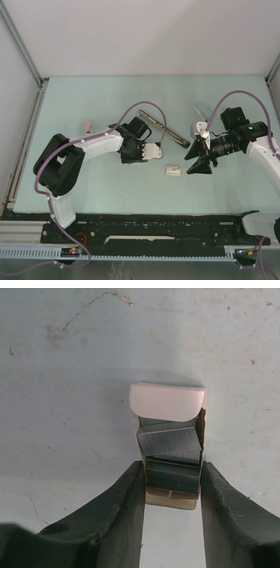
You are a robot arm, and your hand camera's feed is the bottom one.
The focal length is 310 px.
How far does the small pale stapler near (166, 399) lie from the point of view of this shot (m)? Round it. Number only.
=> 0.11
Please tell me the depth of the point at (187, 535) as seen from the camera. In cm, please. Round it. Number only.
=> 19
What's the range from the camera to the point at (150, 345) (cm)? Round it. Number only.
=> 12
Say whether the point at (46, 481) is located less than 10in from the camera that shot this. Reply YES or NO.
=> YES.
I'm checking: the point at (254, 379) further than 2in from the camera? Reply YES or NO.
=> YES.
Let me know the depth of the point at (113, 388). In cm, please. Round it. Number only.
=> 14
